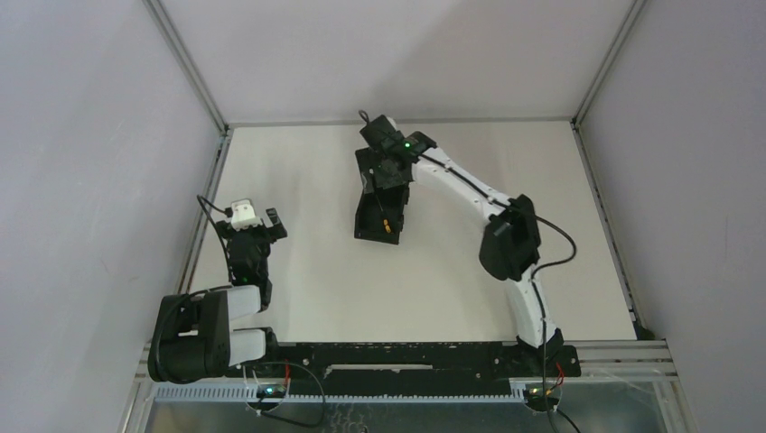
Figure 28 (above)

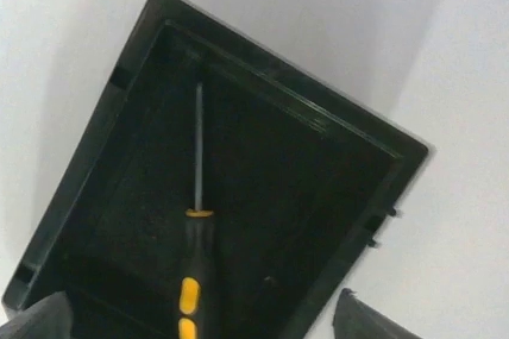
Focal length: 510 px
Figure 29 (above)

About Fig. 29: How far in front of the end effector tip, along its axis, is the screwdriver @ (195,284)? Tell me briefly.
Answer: Close to 7.5 cm.
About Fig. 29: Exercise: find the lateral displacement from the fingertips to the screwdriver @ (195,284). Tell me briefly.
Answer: Close to 0.4 cm left.
